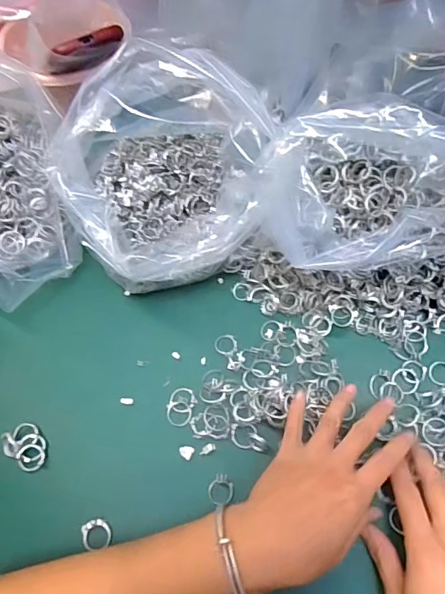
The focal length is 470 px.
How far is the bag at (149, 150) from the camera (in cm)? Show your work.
Opposite edges: (149, 38), (149, 292)
Actual size ≈ 22.1 cm
Apparent size = 292 - 38 = 254 px
Depth = focal length × actual size / apparent size = 470 × 22.1 / 254 = 40.9 cm
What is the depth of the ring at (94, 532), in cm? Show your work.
Opposite edges: (96, 518), (96, 549)
Actual size ≈ 2.4 cm
Apparent size = 549 - 518 = 31 px
Depth = focal length × actual size / apparent size = 470 × 2.4 / 31 = 36.4 cm
